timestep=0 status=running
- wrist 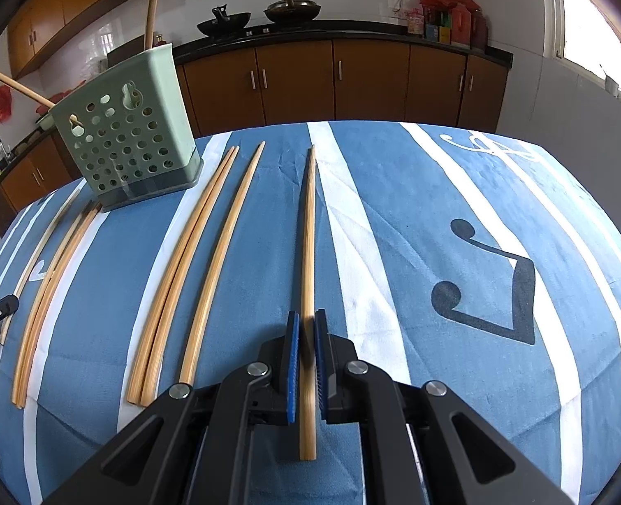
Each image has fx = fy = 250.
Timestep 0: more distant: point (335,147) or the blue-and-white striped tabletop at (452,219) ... Point (335,147).
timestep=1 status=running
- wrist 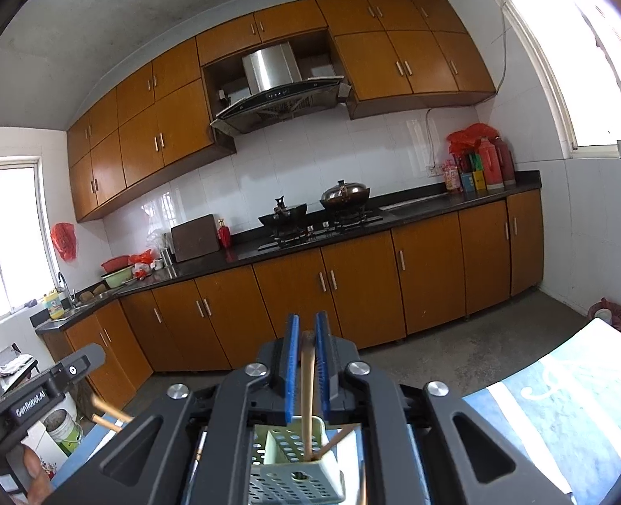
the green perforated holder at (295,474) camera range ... 174 millimetres.
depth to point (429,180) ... 1705 millimetres.
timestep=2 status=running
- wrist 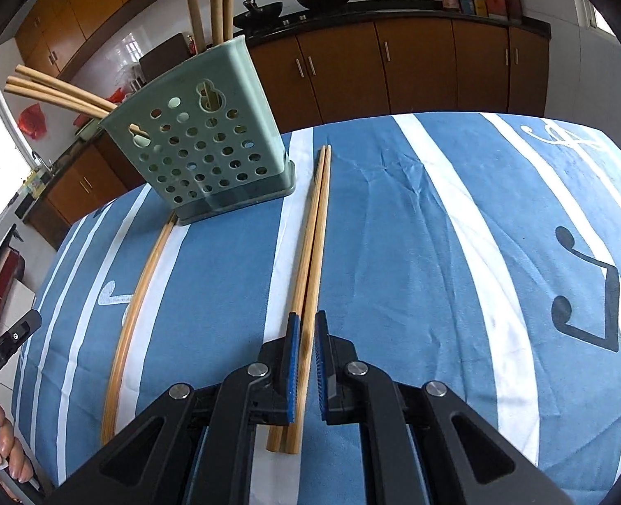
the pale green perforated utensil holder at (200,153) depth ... 181 millimetres.
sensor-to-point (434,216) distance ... 168 millimetres.
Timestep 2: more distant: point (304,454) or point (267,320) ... Point (267,320).
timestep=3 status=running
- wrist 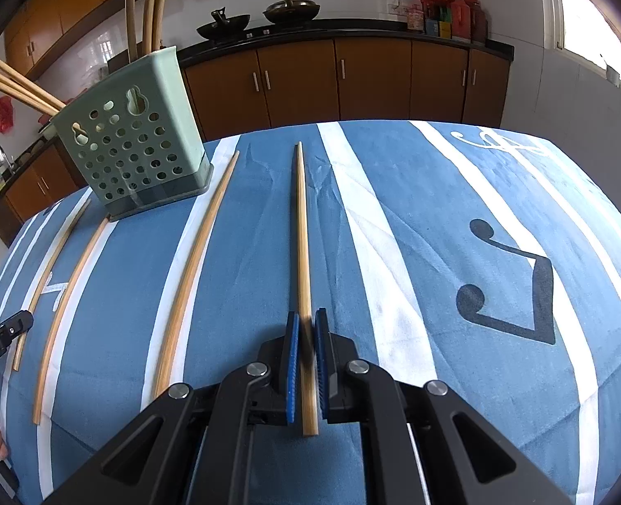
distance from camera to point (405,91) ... 1109 millimetres.
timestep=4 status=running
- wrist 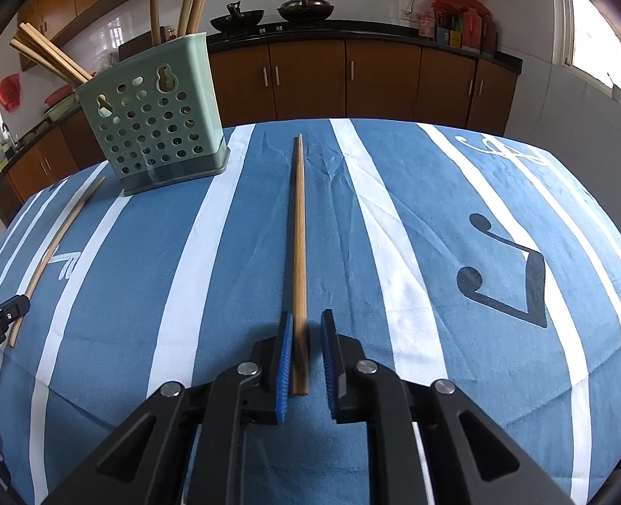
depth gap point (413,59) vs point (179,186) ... 732 millimetres.
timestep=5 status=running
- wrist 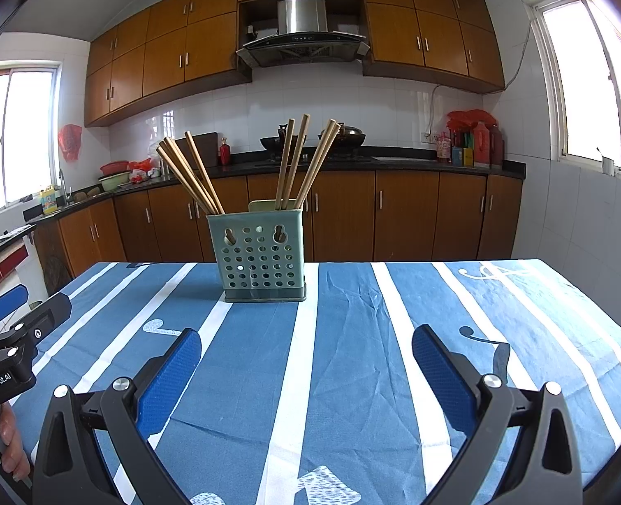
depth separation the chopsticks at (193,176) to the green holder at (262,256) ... 64 millimetres.
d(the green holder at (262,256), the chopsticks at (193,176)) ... 147 millimetres.
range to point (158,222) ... 1541 millimetres.
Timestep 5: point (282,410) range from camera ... 205 millimetres.
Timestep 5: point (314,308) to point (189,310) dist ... 195 millimetres.
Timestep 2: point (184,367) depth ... 144 millimetres.
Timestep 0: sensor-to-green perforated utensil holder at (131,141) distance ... 171 millimetres.
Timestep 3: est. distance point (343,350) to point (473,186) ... 205 millimetres.
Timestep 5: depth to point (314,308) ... 361 millimetres.
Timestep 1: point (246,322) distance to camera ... 1412 millimetres.
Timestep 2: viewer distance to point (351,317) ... 140 millimetres.
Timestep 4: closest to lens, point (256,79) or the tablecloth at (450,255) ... The tablecloth at (450,255).
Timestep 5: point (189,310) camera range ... 357 millimetres.
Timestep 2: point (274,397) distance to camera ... 64 millimetres.
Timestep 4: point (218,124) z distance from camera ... 219 millimetres.
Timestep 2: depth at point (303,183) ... 228 millimetres.
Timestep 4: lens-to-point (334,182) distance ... 213 millimetres.
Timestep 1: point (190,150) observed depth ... 1403 millimetres.
